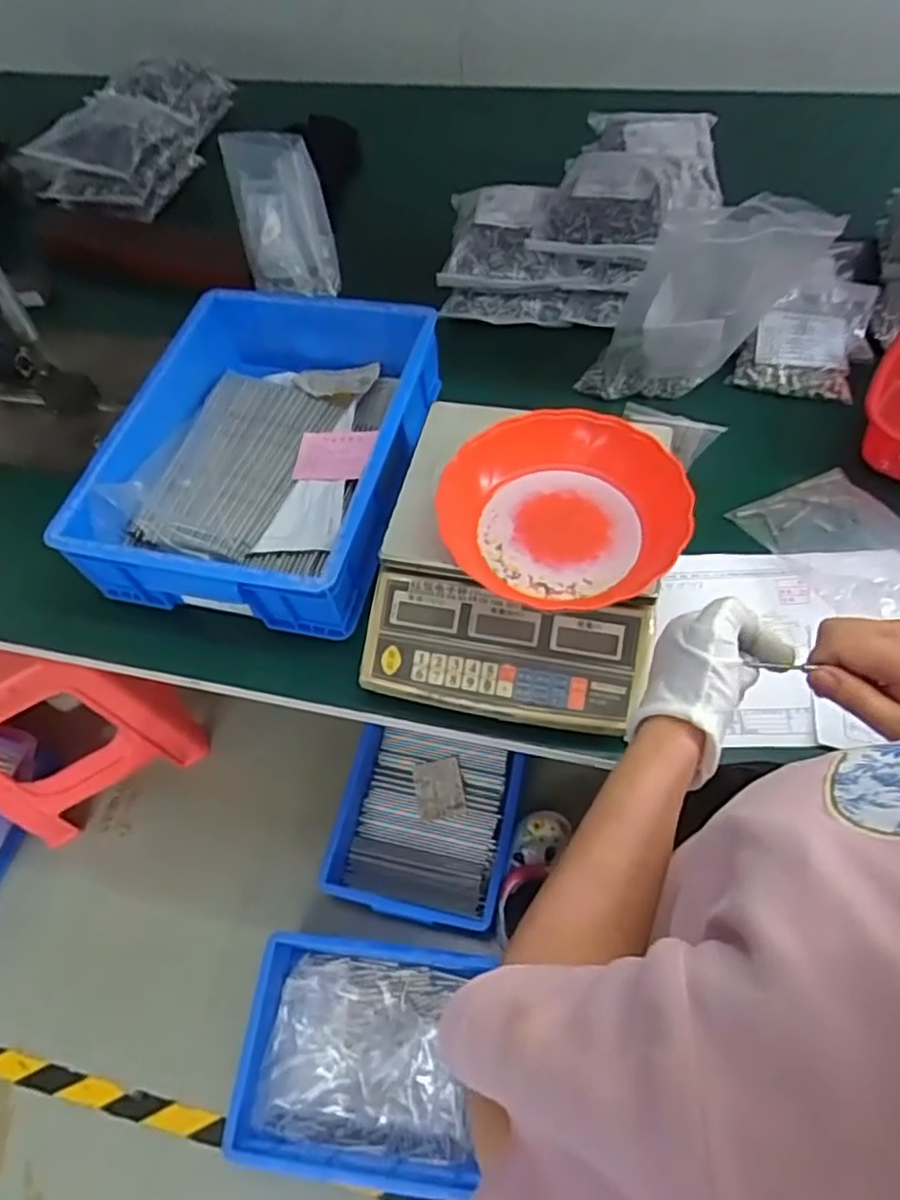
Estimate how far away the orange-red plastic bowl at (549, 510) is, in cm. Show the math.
Endpoints: (435, 510), (694, 510)
Real size ≈ 22.9 cm
Size in the image = 694 - 435 = 259 px
Focal length ≈ 700 px
Depth = focal length × real size / size in the image = 700 × 22.9 / 259 = 61.9 cm
